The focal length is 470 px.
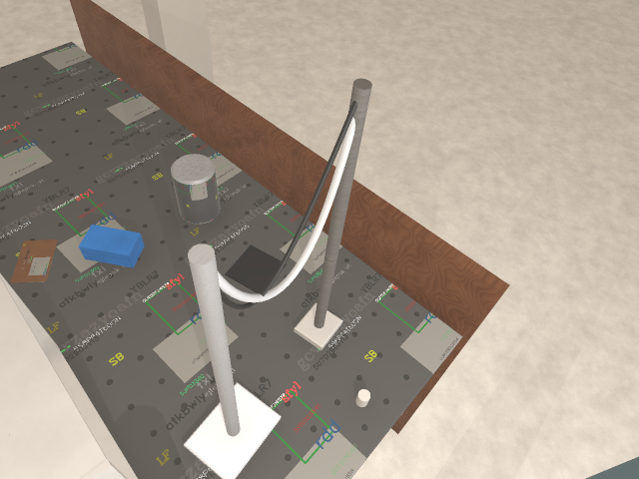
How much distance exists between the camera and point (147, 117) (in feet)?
3.399

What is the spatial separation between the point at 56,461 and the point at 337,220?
353 millimetres

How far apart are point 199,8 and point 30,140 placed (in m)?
0.977

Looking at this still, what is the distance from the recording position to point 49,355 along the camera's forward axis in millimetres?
685

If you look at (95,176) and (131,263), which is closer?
(131,263)

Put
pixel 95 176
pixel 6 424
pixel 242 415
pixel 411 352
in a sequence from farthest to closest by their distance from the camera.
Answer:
pixel 95 176
pixel 411 352
pixel 242 415
pixel 6 424

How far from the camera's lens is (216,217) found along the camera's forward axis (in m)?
0.874

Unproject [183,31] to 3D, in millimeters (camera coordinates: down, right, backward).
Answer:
(-747, -489, -1700)

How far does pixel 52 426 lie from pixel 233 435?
251 millimetres

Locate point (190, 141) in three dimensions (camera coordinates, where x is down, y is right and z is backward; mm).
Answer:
(-208, -273, -1001)

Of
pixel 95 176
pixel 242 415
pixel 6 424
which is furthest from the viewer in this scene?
pixel 95 176

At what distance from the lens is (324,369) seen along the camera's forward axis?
28.16 inches

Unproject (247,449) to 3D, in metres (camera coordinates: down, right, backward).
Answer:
(0.276, -0.095, -0.622)

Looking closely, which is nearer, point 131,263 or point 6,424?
point 6,424

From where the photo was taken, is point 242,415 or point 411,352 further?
point 411,352

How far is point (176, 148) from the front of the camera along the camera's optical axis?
3.228 feet

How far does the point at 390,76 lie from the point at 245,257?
1754 mm

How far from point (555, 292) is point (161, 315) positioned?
134.0cm

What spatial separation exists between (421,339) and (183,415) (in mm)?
378

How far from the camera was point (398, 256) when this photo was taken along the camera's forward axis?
0.821 metres

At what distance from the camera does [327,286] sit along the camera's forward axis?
0.646 metres

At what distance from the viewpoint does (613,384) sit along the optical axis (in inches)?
55.14

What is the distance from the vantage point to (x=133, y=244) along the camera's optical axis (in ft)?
2.565
